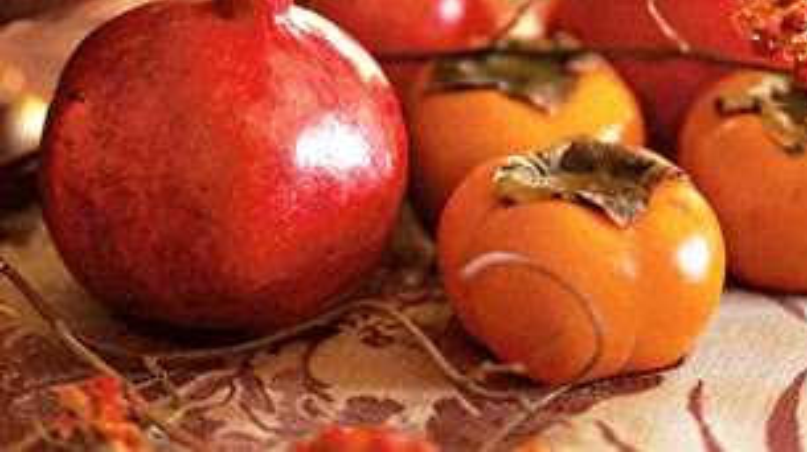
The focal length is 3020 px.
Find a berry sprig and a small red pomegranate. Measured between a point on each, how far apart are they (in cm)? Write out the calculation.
Berry sprig: at (758, 27), depth ≈ 73.1 cm
Small red pomegranate: at (223, 157), depth ≈ 71.7 cm
Difference in the image plane ≈ 13.2 cm
Depth difference = 73.1 - 71.7 = 1.4 cm
Straight-line distance = √(difference in the image plane² + depth difference²) = √(13.2² + 1.4²) = 13.3 cm
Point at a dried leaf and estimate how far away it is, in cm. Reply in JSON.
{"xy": [586, 175], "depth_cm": 73.3}
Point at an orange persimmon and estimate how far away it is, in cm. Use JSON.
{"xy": [580, 260], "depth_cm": 70.9}
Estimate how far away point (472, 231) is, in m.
0.728
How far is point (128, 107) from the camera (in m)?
0.724
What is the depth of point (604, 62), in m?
0.829
